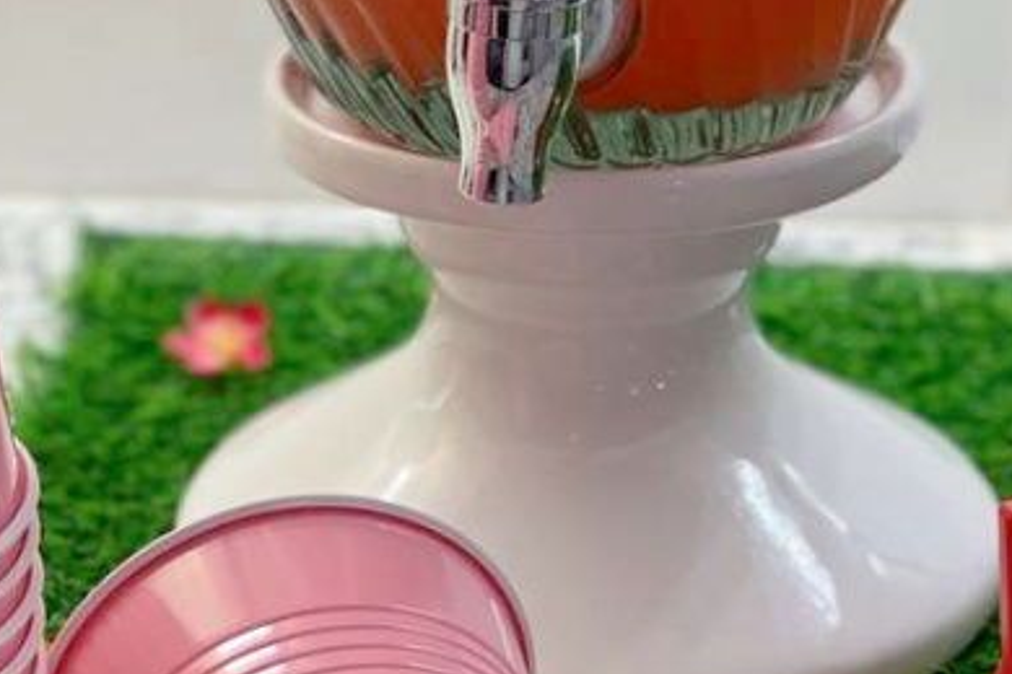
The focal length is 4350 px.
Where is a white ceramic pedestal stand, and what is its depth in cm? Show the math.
Location: (642, 436)
Endpoints: (276, 102), (945, 654)
Size in the image = sqrt((945 - 276)**2 + (654 - 102)**2) = 867 px
Real size ~ 19.1 cm
Distance = focal length * real size / size in the image = 4350 * 19.1 / 867 = 95.8 cm
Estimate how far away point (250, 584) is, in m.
0.813
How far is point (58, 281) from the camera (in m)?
1.196
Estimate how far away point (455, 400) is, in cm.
98.1
